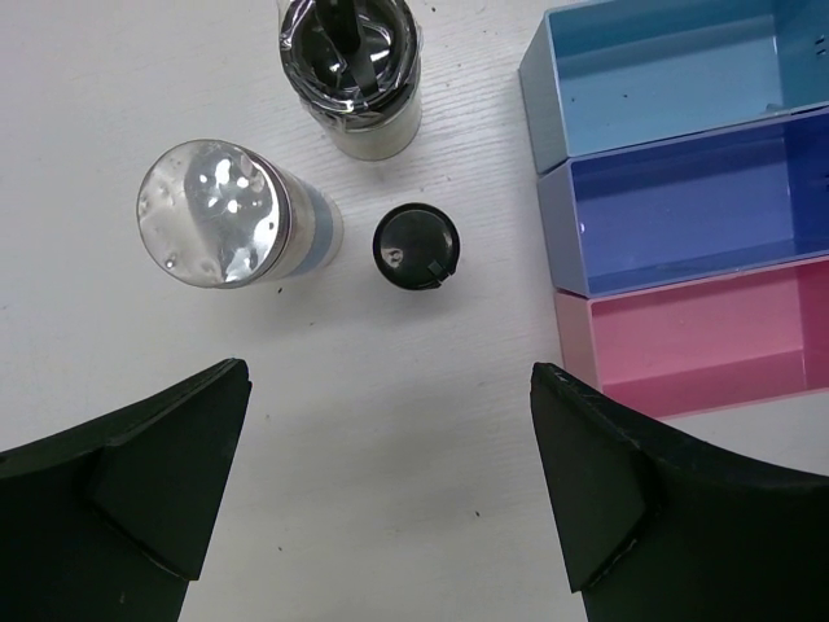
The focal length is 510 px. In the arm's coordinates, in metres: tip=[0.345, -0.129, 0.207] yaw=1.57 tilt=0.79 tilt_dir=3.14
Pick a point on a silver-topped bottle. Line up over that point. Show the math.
Silver-topped bottle: pixel (228, 220)
Spot straight below the gripper: (399, 313)
Gap right in the image ≈ -0.062 m
Gap up in the image ≈ 0.049 m
Image right, in the arm's axes = (cos(yaw), sin(yaw)) = (cos(1.57), sin(1.57)) = (0.001, 1.000)
Image up, in the arm's axes = (-sin(yaw), cos(yaw)) = (-1.000, 0.001)
Move = gap right * image right + gap up * image up = -0.062 * (0.001, 1.000) + 0.049 * (-1.000, 0.001) = (-0.049, -0.062) m
New position = tip + move = (0.345, -0.129) + (-0.049, -0.062) = (0.296, -0.191) m
Length of the move = sqrt((-0.049)^2 + (-0.062)^2) = 0.079 m
Lined up to begin with (within 0.02 m)? 0.079 >= 0.02, so no
